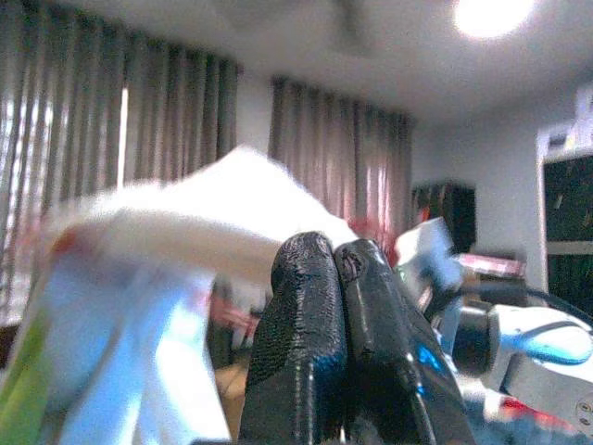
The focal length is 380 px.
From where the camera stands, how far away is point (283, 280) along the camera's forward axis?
73 mm

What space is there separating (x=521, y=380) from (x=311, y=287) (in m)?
0.29

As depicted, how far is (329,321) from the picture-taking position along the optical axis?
6.2 centimetres

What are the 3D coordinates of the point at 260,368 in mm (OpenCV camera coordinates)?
(-6, 24, 61)

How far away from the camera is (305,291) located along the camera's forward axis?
0.219ft

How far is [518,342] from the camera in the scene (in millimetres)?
284

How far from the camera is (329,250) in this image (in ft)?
0.28

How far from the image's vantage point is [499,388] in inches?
11.61

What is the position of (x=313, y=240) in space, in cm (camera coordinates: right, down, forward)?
(0.3, 0.4, 8.6)

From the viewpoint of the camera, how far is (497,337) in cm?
29.3

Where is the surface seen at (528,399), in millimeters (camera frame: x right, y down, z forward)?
(169, 129, 276)

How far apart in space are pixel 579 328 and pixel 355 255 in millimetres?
291

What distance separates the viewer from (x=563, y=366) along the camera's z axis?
260 mm

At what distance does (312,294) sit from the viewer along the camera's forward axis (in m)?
0.07
